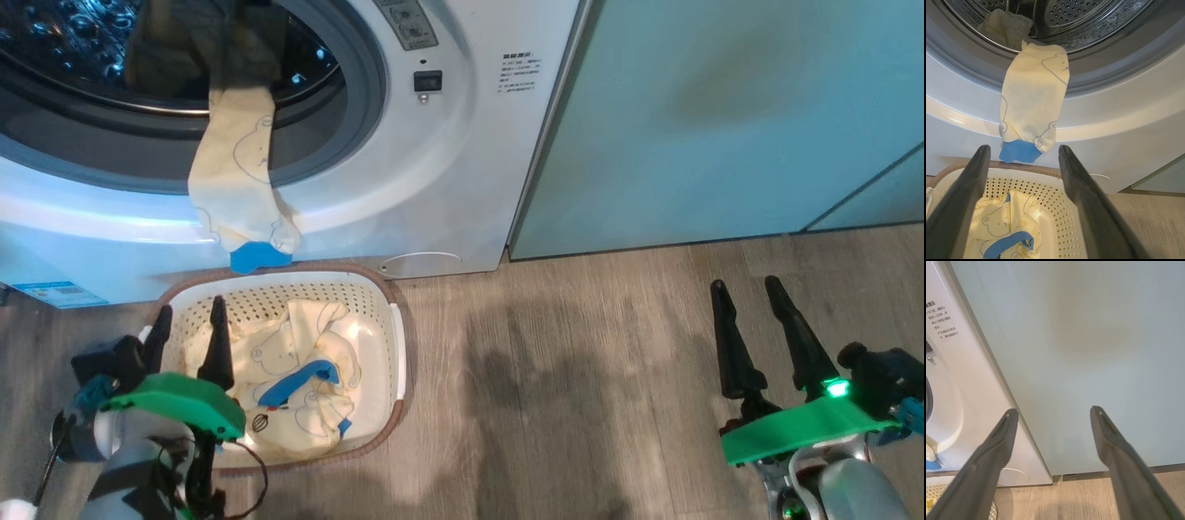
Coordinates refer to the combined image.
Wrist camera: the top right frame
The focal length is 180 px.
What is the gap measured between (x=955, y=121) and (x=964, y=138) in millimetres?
40

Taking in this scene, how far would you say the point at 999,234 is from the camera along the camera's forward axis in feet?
1.14

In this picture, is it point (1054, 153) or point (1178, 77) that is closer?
point (1178, 77)

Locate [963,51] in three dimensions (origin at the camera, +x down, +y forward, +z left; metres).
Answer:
(-0.087, 0.178, 0.101)

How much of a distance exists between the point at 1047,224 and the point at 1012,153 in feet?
0.82

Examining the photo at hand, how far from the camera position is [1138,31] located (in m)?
0.22

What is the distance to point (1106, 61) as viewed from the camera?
0.723 ft

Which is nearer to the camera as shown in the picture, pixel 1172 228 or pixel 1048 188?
pixel 1048 188

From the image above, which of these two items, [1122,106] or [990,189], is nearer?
[1122,106]

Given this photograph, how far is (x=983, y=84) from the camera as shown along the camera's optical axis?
211 mm

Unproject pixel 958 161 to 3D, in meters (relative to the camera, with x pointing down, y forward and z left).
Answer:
(0.065, 0.323, 0.193)

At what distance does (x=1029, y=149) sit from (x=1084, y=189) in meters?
0.20

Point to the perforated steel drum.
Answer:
[1083,14]

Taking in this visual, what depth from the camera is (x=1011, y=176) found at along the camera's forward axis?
13.96 inches

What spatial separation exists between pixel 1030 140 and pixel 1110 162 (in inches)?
6.83

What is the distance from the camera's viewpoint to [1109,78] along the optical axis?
0.725 ft

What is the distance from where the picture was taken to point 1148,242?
0.49 meters

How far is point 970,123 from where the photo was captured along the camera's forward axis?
0.25m
